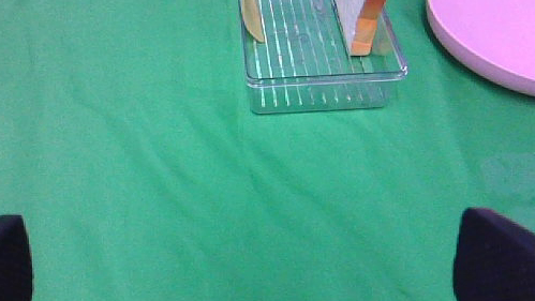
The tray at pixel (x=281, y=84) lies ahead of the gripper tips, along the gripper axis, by 31.5 cm.
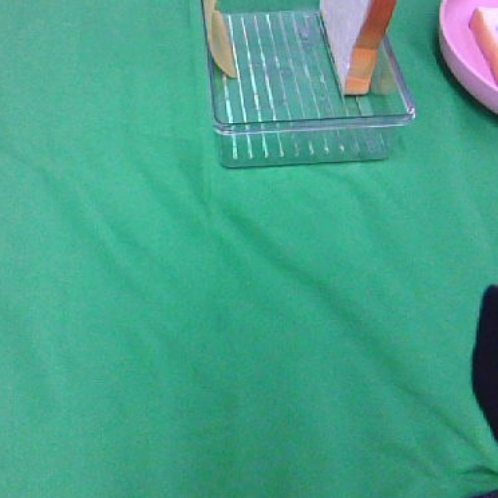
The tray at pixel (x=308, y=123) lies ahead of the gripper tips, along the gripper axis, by 31.3 cm.
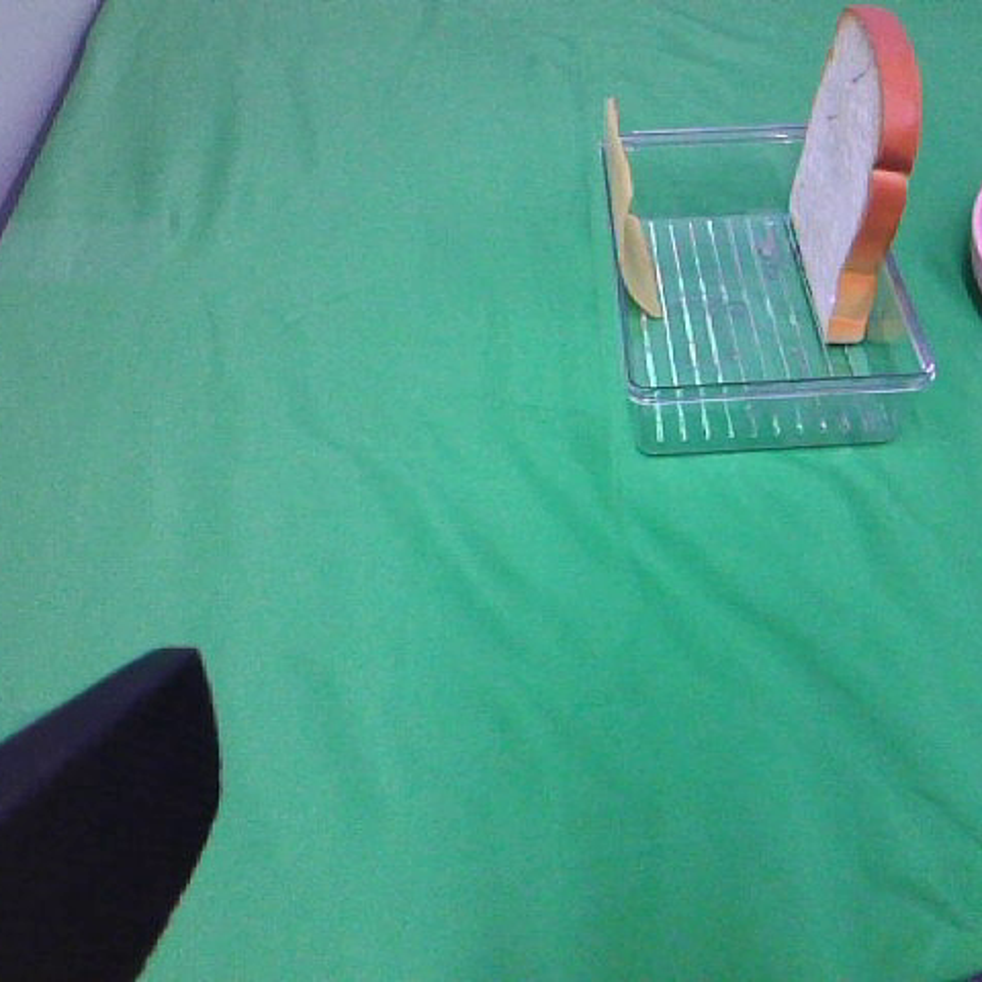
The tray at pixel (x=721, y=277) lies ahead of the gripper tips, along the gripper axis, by 43.3 cm.
